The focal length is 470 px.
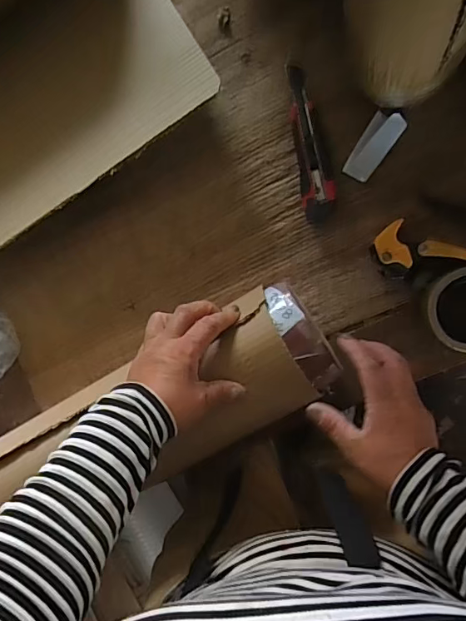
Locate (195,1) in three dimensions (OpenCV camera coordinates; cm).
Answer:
(-4.6, -38.4, 58.7)

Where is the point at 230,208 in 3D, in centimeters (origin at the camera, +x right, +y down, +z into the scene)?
(-0.3, -12.8, 59.3)

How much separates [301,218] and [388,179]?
10.8cm

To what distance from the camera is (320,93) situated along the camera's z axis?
55.3cm

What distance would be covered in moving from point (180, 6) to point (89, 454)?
1.770 ft

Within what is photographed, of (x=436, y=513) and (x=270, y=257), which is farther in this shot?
(x=270, y=257)

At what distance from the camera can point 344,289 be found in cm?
56.8

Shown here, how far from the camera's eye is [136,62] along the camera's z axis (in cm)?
57.4

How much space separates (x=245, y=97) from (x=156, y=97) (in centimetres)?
10.9

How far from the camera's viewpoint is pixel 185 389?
41.5 cm

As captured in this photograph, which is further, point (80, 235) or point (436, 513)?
point (80, 235)

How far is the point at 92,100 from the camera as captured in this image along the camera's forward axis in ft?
1.934

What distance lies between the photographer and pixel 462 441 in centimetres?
115.7

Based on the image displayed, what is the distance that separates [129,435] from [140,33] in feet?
1.579

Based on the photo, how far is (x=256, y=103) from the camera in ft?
1.897

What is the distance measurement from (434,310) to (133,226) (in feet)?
1.241

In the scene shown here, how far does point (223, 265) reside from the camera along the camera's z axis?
0.600 metres

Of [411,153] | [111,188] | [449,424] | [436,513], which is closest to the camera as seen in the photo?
[436,513]

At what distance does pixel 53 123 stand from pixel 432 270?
1.635 ft

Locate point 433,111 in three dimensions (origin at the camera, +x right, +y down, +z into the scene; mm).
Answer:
(223, -221, 527)

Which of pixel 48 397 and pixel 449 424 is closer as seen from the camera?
pixel 48 397

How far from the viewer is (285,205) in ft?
1.898

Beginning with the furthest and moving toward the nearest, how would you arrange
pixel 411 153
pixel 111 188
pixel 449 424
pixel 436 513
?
pixel 449 424
pixel 111 188
pixel 411 153
pixel 436 513
